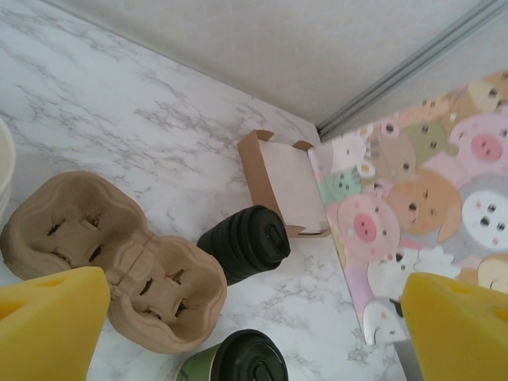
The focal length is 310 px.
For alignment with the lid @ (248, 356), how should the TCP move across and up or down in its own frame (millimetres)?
7 mm to the left / 208 mm down
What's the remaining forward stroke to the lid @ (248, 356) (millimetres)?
around 107 mm
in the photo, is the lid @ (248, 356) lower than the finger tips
yes
